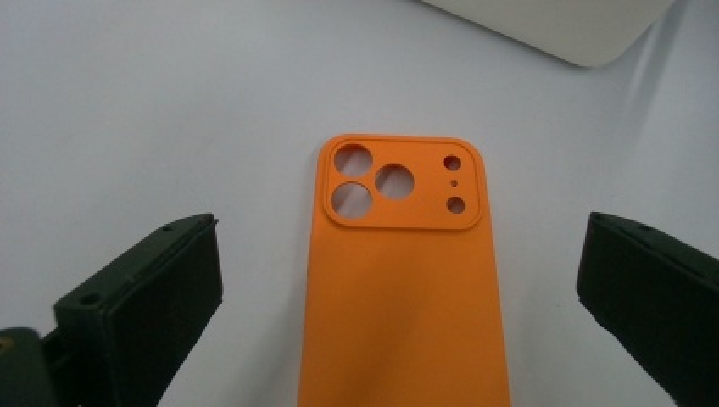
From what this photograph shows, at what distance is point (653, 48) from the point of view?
0.207m

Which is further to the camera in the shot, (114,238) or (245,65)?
(245,65)

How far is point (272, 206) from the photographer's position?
6.57 inches

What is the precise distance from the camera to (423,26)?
0.688 ft

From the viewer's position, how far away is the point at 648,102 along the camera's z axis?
0.193 meters

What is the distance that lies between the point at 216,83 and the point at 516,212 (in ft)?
0.535

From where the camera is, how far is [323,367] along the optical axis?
133mm

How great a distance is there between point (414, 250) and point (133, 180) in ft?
0.436

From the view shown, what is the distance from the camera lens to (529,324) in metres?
0.150

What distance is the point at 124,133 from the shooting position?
18.0 centimetres

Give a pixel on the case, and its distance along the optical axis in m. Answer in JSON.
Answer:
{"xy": [402, 280], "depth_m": 0.145}

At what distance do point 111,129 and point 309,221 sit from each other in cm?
11.1

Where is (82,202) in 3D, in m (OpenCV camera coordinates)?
(-0.126, -0.001, 0.165)

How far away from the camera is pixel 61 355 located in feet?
0.180

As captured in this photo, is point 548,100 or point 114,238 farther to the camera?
point 548,100

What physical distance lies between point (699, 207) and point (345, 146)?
0.551 ft

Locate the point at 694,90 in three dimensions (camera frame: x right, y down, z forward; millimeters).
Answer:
(180, -61, 196)

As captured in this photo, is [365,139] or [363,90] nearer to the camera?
[365,139]

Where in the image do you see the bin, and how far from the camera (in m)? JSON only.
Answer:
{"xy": [562, 27], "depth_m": 0.181}
